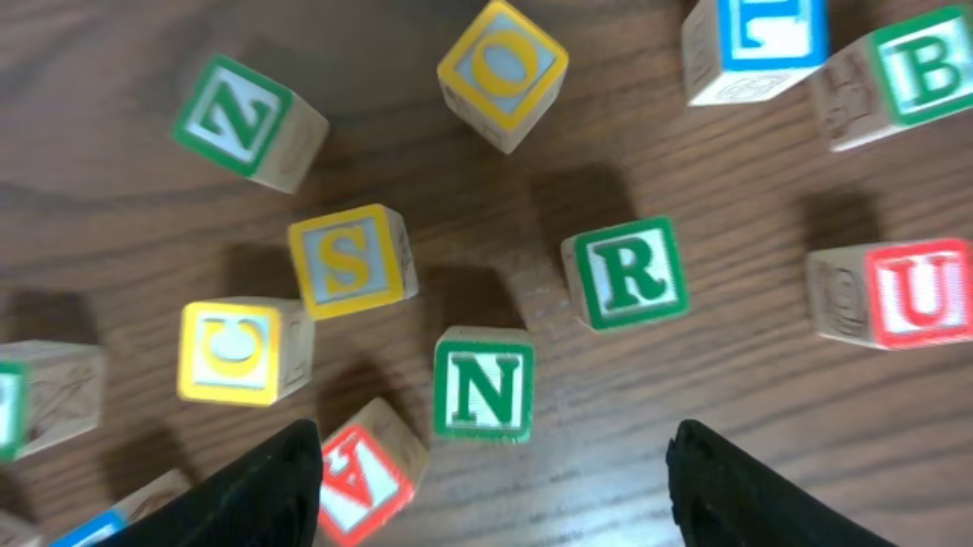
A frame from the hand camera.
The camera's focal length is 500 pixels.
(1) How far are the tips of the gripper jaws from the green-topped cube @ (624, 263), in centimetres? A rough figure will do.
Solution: 7
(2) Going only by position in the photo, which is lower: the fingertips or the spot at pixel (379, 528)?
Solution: the spot at pixel (379, 528)
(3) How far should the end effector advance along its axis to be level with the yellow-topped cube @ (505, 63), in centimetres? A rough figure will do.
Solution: 9
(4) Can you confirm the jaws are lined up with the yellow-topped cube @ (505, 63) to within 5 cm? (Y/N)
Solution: N
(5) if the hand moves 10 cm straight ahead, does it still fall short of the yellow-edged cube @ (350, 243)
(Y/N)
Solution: N
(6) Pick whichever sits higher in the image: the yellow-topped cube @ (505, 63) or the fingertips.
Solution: the yellow-topped cube @ (505, 63)
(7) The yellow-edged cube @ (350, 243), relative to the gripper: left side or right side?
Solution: left
